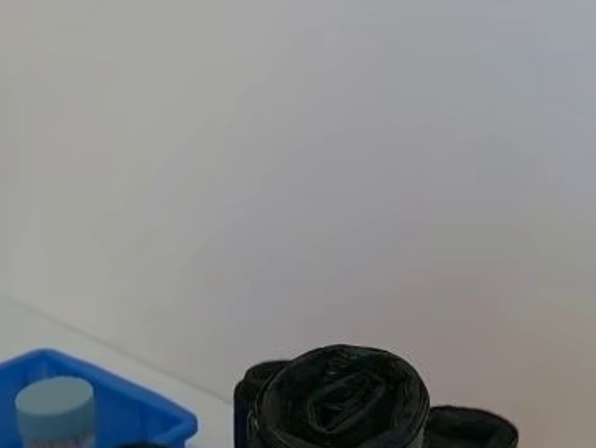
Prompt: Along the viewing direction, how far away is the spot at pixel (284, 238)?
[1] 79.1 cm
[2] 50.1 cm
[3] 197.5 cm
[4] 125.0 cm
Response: 2

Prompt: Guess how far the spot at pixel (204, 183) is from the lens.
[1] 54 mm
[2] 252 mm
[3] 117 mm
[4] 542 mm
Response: 4

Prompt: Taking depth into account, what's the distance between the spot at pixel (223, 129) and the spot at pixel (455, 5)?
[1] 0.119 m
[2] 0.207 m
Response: 2

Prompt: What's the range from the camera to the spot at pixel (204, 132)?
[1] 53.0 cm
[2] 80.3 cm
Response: 1

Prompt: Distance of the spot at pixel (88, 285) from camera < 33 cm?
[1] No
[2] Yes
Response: 1

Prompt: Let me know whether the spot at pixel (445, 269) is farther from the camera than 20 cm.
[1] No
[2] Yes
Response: 2

